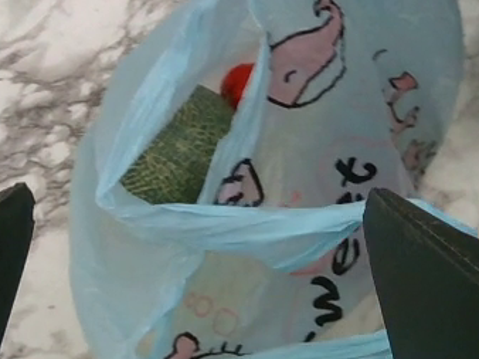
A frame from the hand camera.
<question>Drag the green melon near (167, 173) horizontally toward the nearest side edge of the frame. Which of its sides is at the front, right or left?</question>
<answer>left</answer>
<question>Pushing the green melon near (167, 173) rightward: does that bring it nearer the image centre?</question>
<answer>yes</answer>
